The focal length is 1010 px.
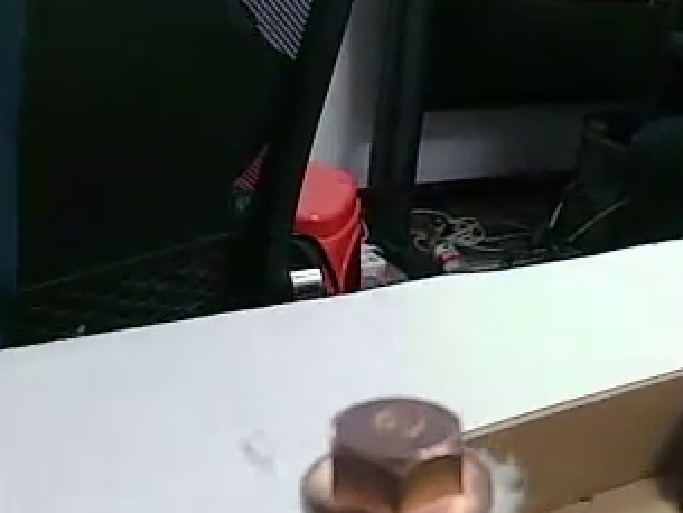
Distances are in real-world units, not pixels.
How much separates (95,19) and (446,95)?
6.995ft

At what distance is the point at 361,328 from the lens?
1.843ft

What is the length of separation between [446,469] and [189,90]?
65.1 centimetres

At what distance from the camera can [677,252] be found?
69.5 cm

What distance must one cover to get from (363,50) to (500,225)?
1.956 ft

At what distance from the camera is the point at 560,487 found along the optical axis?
1.331 feet

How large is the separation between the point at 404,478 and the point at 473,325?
1.537 feet

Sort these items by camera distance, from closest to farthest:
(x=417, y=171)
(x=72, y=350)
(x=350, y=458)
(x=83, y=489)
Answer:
(x=350, y=458), (x=83, y=489), (x=72, y=350), (x=417, y=171)

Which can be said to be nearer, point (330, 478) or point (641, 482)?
point (330, 478)

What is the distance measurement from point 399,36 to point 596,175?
61.6 cm

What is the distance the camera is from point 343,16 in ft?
2.53

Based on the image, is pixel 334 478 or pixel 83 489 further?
pixel 83 489

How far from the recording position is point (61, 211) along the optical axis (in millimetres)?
739

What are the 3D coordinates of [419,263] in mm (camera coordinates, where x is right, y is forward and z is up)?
(194, 2496, -16)

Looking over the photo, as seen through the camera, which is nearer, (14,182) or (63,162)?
(14,182)

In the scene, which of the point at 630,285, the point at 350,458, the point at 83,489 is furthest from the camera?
the point at 630,285

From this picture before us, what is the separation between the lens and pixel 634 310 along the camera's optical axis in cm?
60.6

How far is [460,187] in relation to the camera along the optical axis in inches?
112.65

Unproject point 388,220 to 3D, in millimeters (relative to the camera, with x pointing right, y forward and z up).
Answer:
(127, 2739, 97)

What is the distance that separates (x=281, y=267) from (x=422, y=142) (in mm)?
1856

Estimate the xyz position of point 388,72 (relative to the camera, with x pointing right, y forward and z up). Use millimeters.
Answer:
(125, 2679, 479)

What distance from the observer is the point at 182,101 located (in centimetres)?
74.2

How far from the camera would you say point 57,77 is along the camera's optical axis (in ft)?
2.11
